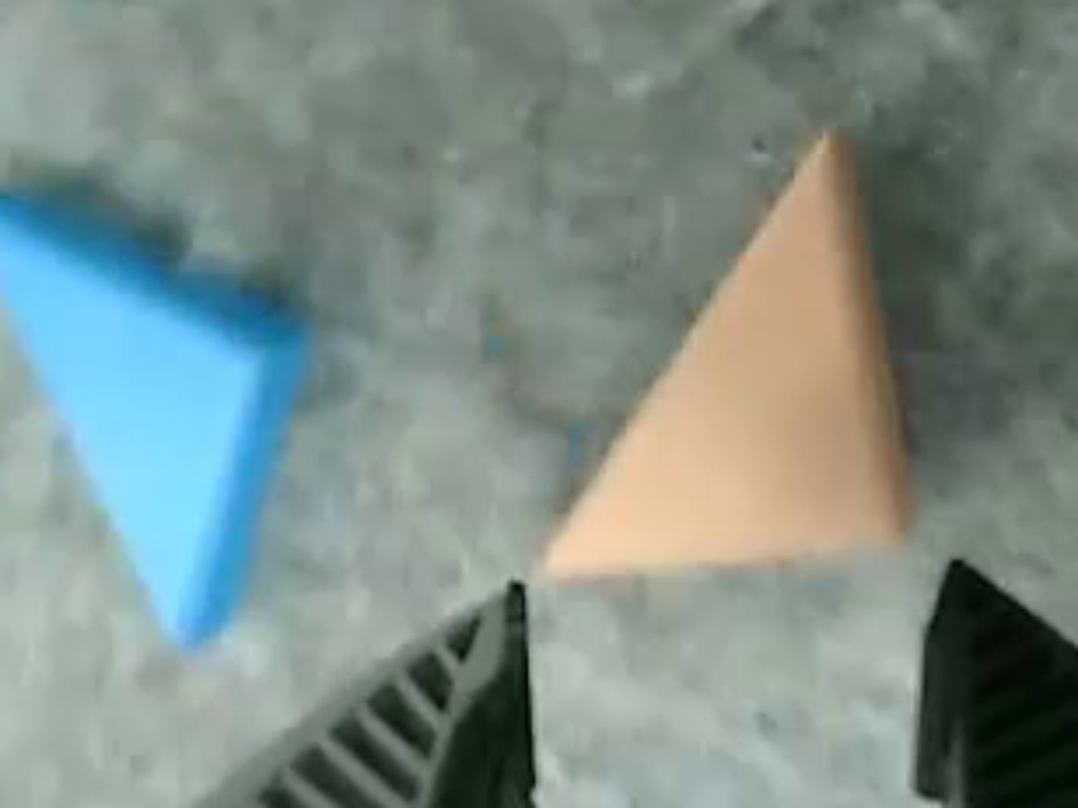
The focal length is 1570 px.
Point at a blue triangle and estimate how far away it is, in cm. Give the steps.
Position in the image: (152, 397)
Edges: (69, 427), (295, 309)
Size in the image = √((295 − 69)² + (427 − 309)²) = 255 px
Physical size ≈ 2.9 cm
Distance from the camera = focal length × physical size / size in the image = 1570 × 2.9 / 255 = 17.9 cm
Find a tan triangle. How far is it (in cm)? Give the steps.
Position in the image: (754, 417)
Edges: (680, 348), (908, 499)
Size in the image = √((908 − 680)² + (499 − 348)²) = 273 px
Physical size ≈ 2.6 cm
Distance from the camera = focal length × physical size / size in the image = 1570 × 2.6 / 273 = 15.0 cm
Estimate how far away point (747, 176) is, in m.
0.149
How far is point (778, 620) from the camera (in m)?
0.159
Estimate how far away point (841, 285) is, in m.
0.143
